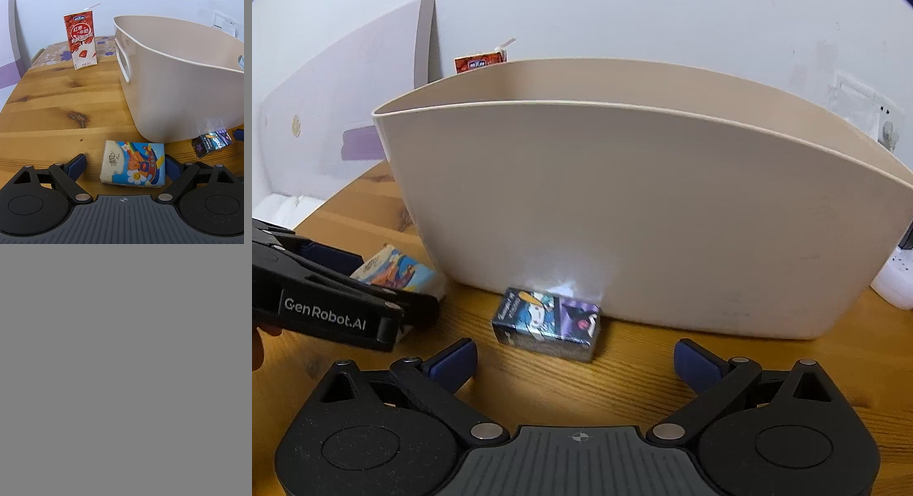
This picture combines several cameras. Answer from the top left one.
How far back from the lens is the wooden table at (49, 105)?

217 mm

How far does the box at (212, 143) sit from the cartoon-printed tissue pack at (134, 164)?

99 mm

Find the depth of the cartoon-printed tissue pack at (134, 164).

126 mm

How distant is the wooden table at (49, 105) from the red milk carton at (81, 39)?

145 mm

Compute the depth of the point at (228, 40) in camera coordinates.

218 mm

